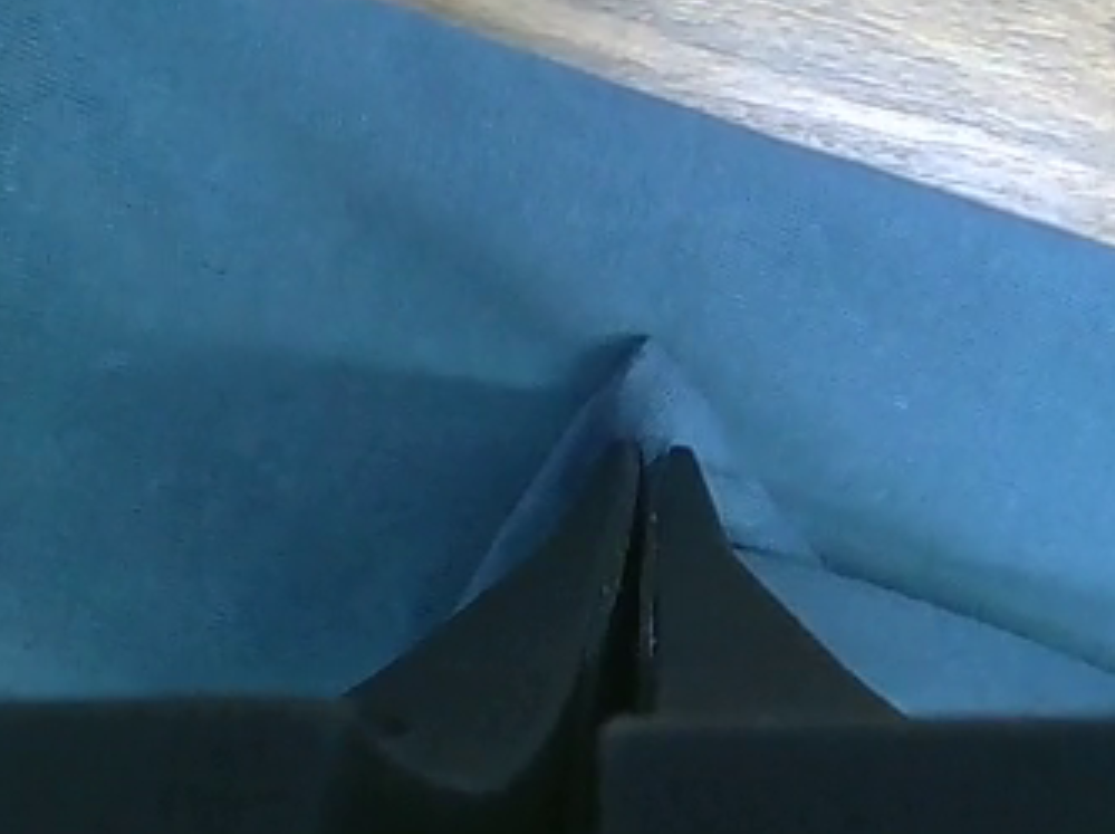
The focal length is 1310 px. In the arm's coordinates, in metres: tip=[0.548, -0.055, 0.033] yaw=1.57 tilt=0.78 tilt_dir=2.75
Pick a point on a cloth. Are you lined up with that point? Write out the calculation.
Cloth: at (132, 309)
Where the gripper would land if lowered vertically: (623, 433)
Gap right in the picture ≈ -0.054 m
Gap up in the picture ≈ 0.019 m
Picture right, in the arm's axes = (cos(yaw), sin(yaw)) = (cos(1.57), sin(1.57)) = (0.001, 1.000)
Picture up, in the arm's axes = (-sin(yaw), cos(yaw)) = (-1.000, 0.001)
Move = gap right × picture right + gap up × picture up = -0.054 × (0.001, 1.000) + 0.019 × (-1.000, 0.001) = (-0.019, -0.054) m
New position = tip + move = (0.548, -0.055) + (-0.019, -0.054) = (0.529, -0.109) m
Distance to move = √((-0.019)² + (-0.054)²) = 0.057 m
Lined up (within 0.02 m)? 0.057 ≥ 0.02, so no
